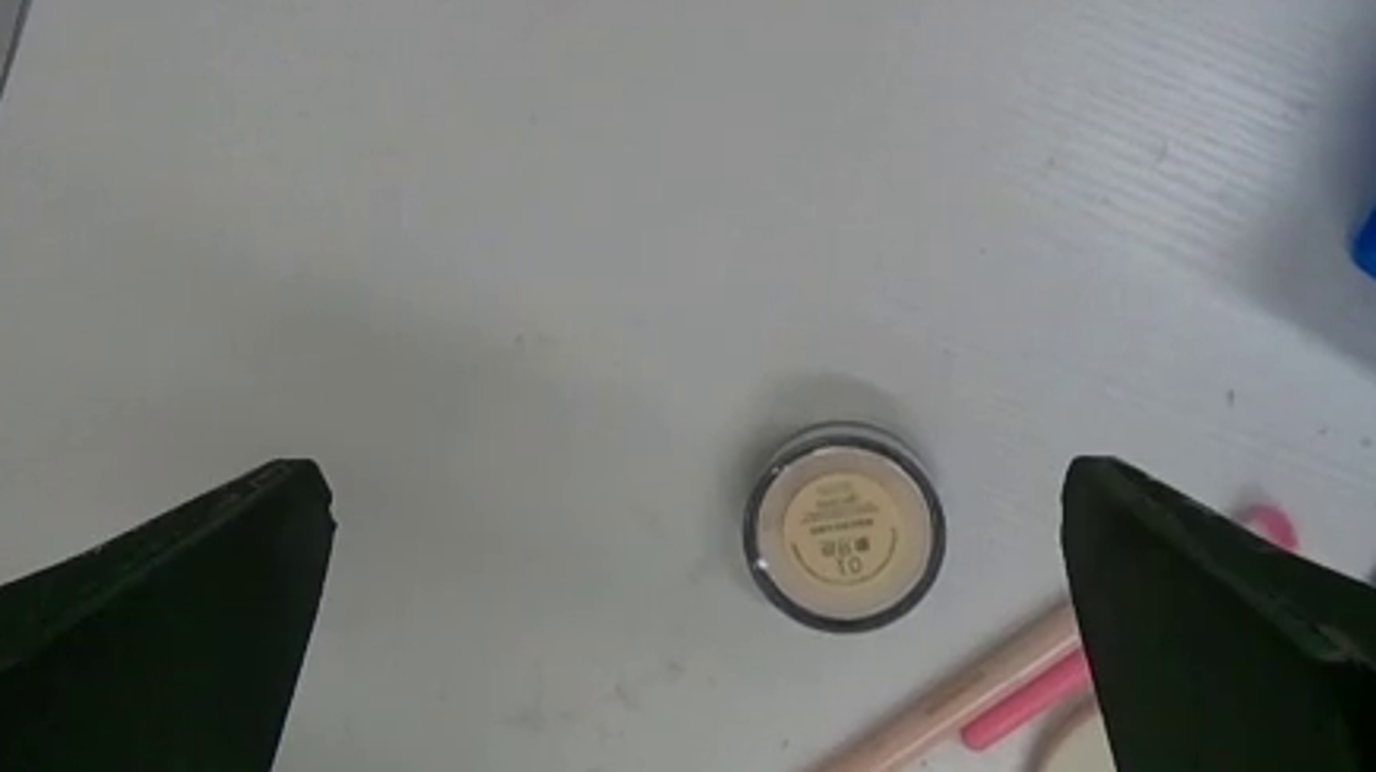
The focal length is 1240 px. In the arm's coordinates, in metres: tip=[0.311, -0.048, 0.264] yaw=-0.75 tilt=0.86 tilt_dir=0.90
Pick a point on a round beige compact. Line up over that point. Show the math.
Round beige compact: pixel (842, 529)
Going straight down, the gripper lands at: (789, 368)
Gap right in the image: about 0.017 m
Gap up in the image: about -0.049 m
Image right, in the arm's axes = (cos(yaw), sin(yaw)) = (cos(-0.75), sin(-0.75)) = (0.732, -0.682)
Image up, in the arm's axes = (-sin(yaw), cos(yaw)) = (0.682, 0.732)
Move = gap right * image right + gap up * image up = 0.017 * (0.732, -0.682) + (-0.049) * (0.682, 0.732) = (-0.021, -0.047) m
Target = tip + move = (0.311, -0.048) + (-0.021, -0.047) = (0.290, -0.095) m
Distance to move = sqrt((-0.021)^2 + (-0.047)^2) = 0.051 m
Already lined up (within 0.02 m)? 0.051 >= 0.02, so no
